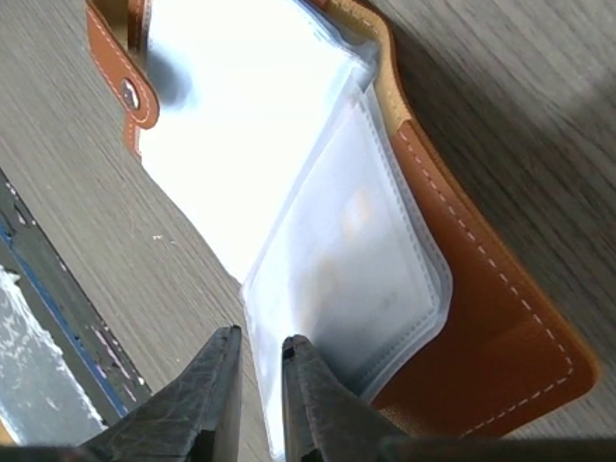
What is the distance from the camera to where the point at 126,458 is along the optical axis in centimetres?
7.1

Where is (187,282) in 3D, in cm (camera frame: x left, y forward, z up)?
(5.1, 25.2, -2.2)

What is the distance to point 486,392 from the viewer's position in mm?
124

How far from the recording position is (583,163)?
12.0cm

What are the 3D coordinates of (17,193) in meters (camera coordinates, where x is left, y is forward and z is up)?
(0.173, 0.353, 0.023)

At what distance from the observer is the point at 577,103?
0.12 meters

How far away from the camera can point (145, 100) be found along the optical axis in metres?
0.17

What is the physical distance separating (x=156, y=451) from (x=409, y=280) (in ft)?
0.21

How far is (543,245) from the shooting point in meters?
0.13

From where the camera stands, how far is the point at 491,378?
12.2 cm

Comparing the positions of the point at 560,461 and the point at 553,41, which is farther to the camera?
the point at 553,41

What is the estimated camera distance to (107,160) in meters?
0.26

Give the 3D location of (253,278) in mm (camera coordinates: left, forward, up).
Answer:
(16, 175, -14)

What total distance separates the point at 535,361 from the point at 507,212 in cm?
3.4

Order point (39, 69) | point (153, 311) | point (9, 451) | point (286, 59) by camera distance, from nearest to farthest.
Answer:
1. point (9, 451)
2. point (286, 59)
3. point (39, 69)
4. point (153, 311)

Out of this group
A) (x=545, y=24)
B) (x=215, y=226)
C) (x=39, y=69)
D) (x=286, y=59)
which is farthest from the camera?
(x=39, y=69)

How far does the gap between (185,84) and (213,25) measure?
21mm

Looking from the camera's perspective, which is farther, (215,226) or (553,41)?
(215,226)

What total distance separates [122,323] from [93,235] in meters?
0.05

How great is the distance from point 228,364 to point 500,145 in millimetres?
72

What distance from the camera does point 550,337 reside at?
114mm

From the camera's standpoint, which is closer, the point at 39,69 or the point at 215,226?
the point at 215,226

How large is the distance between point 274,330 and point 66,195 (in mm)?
188
